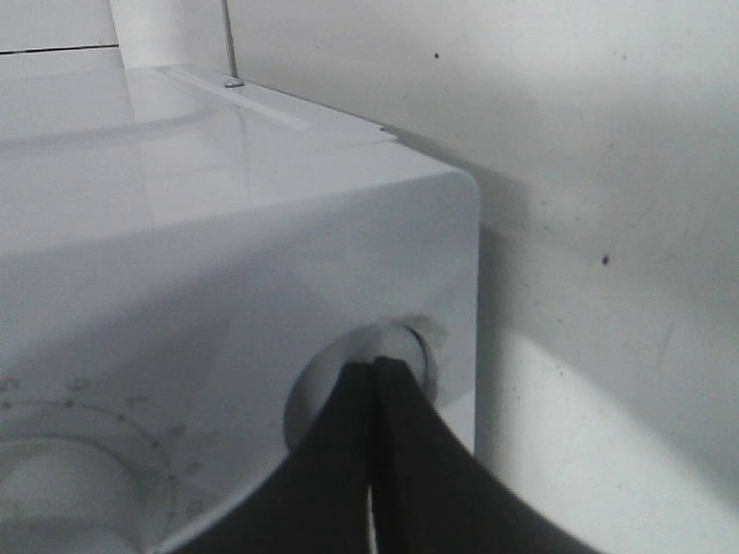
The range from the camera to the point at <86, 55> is 758 millimetres.
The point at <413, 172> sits 112 millimetres from the camera.
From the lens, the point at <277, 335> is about 104 millimetres away.
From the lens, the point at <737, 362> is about 89 millimetres away.
